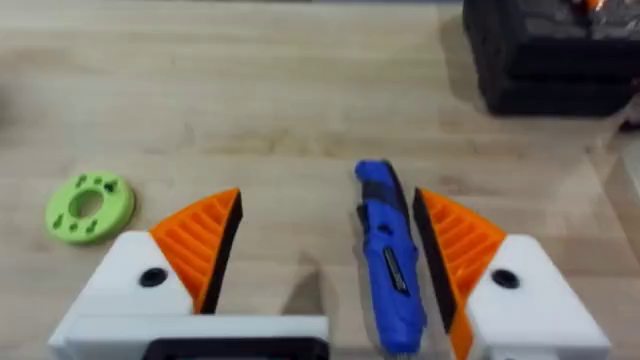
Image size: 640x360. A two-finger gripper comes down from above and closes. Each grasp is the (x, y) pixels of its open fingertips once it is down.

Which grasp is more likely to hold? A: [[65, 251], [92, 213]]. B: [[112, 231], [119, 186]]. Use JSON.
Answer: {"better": "A", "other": "too_narrow"}

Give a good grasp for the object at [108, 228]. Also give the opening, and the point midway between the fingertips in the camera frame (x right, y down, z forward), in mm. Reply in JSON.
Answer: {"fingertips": [[107, 245], [123, 174]], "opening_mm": 90, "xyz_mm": [-242, 39, 424]}

